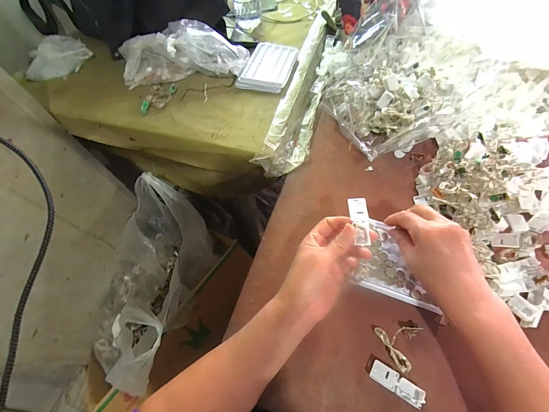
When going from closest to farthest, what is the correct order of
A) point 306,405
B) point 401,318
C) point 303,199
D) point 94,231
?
point 306,405, point 401,318, point 303,199, point 94,231

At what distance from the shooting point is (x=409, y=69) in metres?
0.470

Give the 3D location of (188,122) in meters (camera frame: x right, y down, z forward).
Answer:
(-0.161, -0.156, 0.479)

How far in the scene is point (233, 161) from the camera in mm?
452

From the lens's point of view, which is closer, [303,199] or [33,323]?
[303,199]

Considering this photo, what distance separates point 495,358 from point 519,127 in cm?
38.6

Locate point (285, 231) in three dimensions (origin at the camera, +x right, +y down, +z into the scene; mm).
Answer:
(17, 39, 396)

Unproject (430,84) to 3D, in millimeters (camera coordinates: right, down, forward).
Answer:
(260, -202, 428)

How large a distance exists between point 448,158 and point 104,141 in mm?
635

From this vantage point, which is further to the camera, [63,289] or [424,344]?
[63,289]

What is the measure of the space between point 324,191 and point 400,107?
0.186 meters

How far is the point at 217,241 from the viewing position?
0.781m

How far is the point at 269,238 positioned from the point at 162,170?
408mm

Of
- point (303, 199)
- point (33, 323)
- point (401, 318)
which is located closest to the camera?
point (401, 318)

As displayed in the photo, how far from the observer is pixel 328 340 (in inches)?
12.29

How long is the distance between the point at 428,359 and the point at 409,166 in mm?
287

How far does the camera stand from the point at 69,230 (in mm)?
611

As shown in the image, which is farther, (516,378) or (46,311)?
(46,311)

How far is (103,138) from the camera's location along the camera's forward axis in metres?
0.531

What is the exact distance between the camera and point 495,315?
23.7 centimetres

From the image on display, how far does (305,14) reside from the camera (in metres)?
0.676

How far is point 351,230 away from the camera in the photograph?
284 mm

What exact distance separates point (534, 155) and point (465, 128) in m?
0.104
